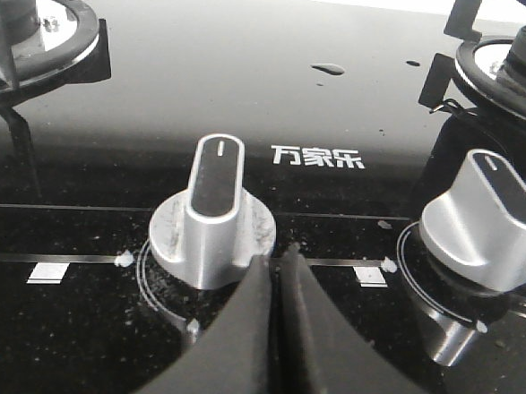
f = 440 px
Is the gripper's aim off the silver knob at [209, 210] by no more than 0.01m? no
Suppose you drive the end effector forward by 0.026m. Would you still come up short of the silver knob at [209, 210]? no
